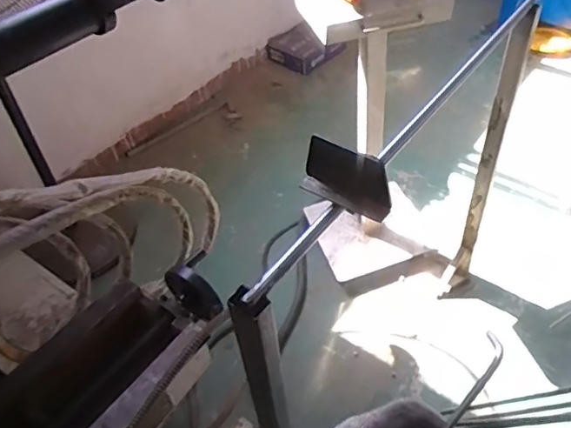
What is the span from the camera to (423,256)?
1.881 m

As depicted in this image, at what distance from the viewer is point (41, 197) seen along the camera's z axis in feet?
3.199

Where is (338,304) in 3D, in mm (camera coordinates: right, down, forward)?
(187, 302, 1819)

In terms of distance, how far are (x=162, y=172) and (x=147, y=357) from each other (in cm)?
42.8

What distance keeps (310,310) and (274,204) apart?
0.544 meters

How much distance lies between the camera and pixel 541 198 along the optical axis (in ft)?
6.626

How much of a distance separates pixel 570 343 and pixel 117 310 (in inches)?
52.07

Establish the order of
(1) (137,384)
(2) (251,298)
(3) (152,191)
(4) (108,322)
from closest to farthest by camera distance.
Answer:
(2) (251,298)
(1) (137,384)
(4) (108,322)
(3) (152,191)

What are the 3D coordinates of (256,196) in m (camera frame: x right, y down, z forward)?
(-0.107, -0.076, 2.210)

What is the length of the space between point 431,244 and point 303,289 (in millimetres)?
507

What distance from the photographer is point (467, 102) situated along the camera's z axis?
2.201m

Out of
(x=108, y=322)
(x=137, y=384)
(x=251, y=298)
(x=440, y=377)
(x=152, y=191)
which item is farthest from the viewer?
(x=440, y=377)

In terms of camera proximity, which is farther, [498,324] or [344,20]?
[498,324]

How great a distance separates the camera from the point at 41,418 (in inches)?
42.32

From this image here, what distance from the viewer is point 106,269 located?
1.991 meters

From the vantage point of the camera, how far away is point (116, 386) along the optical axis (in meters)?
1.098

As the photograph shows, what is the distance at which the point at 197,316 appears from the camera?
4.039 feet

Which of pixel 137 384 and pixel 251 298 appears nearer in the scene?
pixel 251 298

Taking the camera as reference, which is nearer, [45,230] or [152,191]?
[45,230]

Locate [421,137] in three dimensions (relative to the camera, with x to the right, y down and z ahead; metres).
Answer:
(0.593, -0.330, 2.239)

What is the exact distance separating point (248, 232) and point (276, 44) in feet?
3.635

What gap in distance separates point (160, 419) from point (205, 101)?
186.2cm

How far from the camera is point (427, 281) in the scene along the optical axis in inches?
71.87
